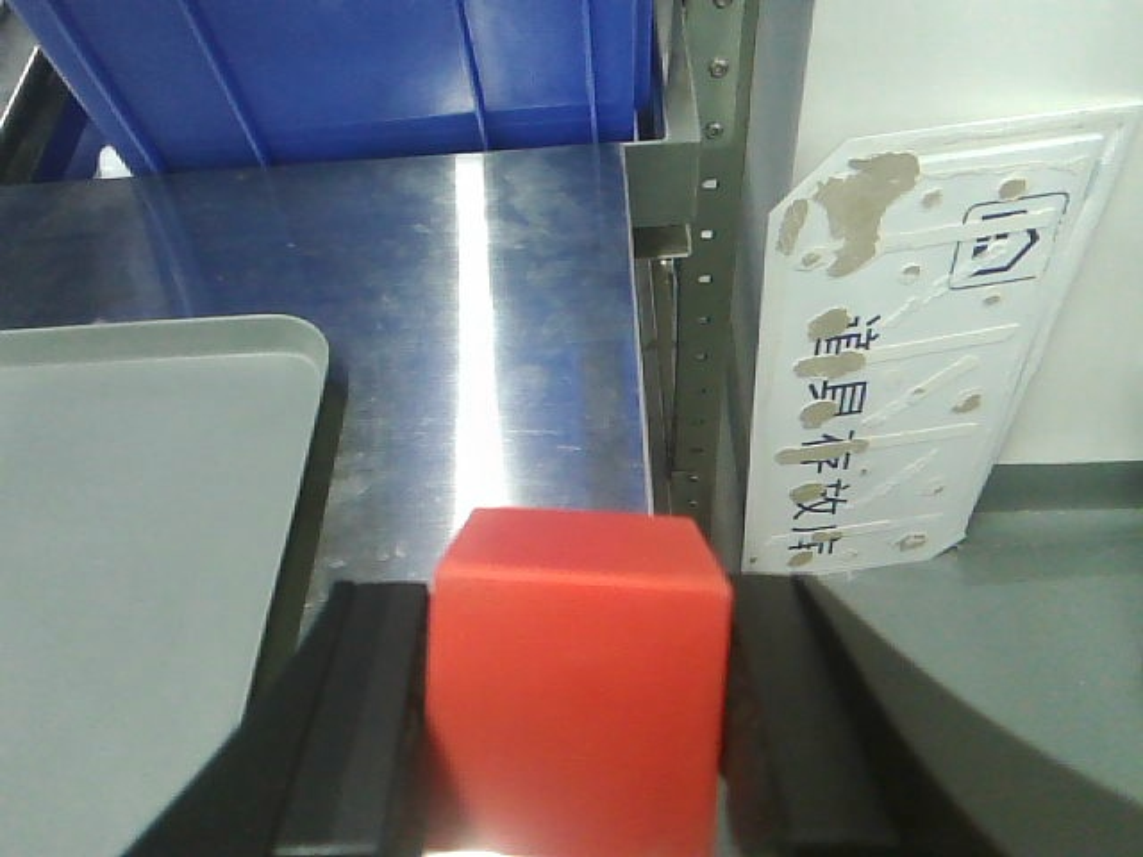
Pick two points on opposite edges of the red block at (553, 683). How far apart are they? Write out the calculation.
Real size: about 3.1 cm
Edge pixels: (427, 678), (721, 690)
Apparent size = sqrt((721 - 427)^2 + (690 - 678)^2) = 294 px
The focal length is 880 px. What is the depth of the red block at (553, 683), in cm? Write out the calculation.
Depth = focal length * real size / apparent size = 880 * 3.1 / 294 = 9.3 cm
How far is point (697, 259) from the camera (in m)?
0.745
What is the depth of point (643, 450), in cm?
36.2
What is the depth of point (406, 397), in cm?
39.1
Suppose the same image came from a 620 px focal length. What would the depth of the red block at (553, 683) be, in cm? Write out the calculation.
Depth = focal length * real size / apparent size = 620 * 3.1 / 294 = 6.5 cm
